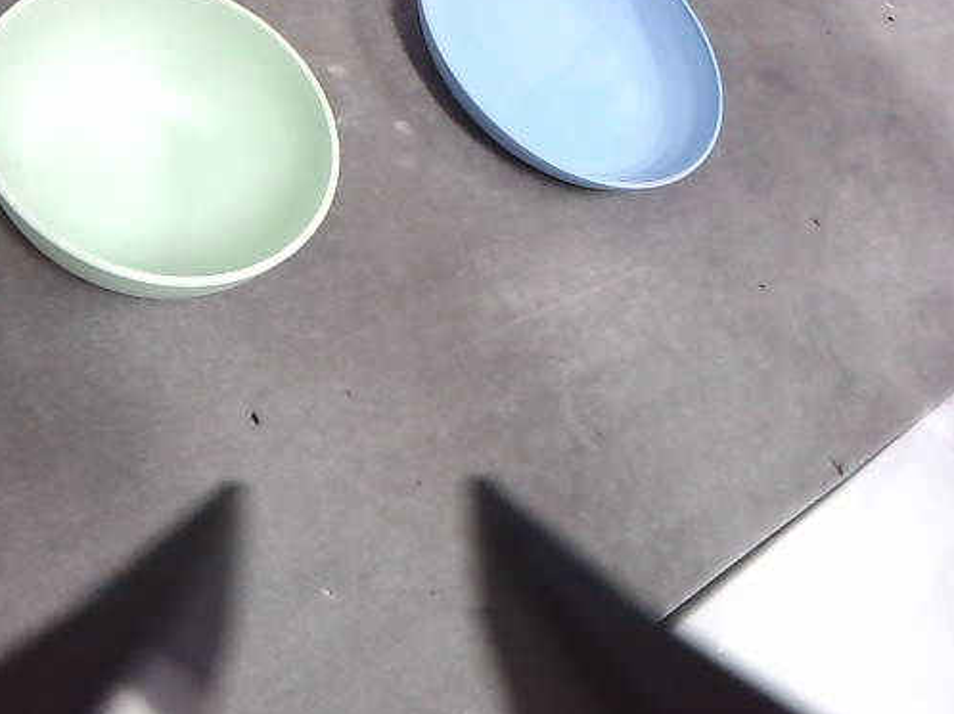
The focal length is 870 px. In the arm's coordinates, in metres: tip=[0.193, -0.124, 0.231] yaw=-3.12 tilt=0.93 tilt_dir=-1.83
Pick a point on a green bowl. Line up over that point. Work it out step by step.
Green bowl: pixel (154, 129)
Going straight down, the gripper lands at: (149, 680)
Error right in the image ~ -0.025 m
Error up in the image ~ 0.214 m
Image right, in the arm's axes = (cos(yaw), sin(yaw)) = (cos(-3.12), sin(-3.12)) = (-1.000, -0.022)
Image up, in the arm's axes = (-sin(yaw), cos(yaw)) = (0.022, -1.000)
Move = error right * image right + error up * image up = -0.025 * (-1.000, -0.022) + 0.214 * (0.022, -1.000) = (0.030, -0.213) m
Target = tip + move = (0.193, -0.124) + (0.030, -0.213) = (0.223, -0.337) m
Distance to move = sqrt(0.030**2 + (-0.213)**2) = 0.215 m
Already lined up (within 0.02 m)? 0.215 >= 0.02, so no
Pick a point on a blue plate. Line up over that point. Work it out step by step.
Blue plate: pixel (569, 39)
Going straight down, the gripper lands at: (149, 680)
Error right in the image ~ 0.203 m
Error up in the image ~ 0.353 m
Image right, in the arm's axes = (cos(yaw), sin(yaw)) = (cos(-3.12), sin(-3.12)) = (-1.000, -0.022)
Image up, in the arm's axes = (-sin(yaw), cos(yaw)) = (0.022, -1.000)
Move = error right * image right + error up * image up = 0.203 * (-1.000, -0.022) + 0.353 * (0.022, -1.000) = (-0.195, -0.357) m
Target = tip + move = (0.193, -0.124) + (-0.195, -0.357) = (-0.002, -0.481) m
Distance to move = sqrt((-0.195)**2 + (-0.357)**2) = 0.407 m
Already lined up (within 0.02 m)? 0.407 >= 0.02, so no
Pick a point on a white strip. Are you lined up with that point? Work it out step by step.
White strip: pixel (861, 603)
Going straight down, the gripper lands at: (149, 680)
Error right in the image ~ 0.345 m
Error up in the image ~ 0.047 m
Image right, in the arm's axes = (cos(yaw), sin(yaw)) = (cos(-3.12), sin(-3.12)) = (-1.000, -0.022)
Image up, in the arm's axes = (-sin(yaw), cos(yaw)) = (0.022, -1.000)
Move = error right * image right + error up * image up = 0.345 * (-1.000, -0.022) + 0.047 * (0.022, -1.000) = (-0.344, -0.055) m
Target = tip + move = (0.193, -0.124) + (-0.344, -0.055) = (-0.151, -0.179) m
Distance to move = sqrt((-0.344)**2 + (-0.055)**2) = 0.348 m
Lined up (within 0.02 m)? 0.348 >= 0.02, so no
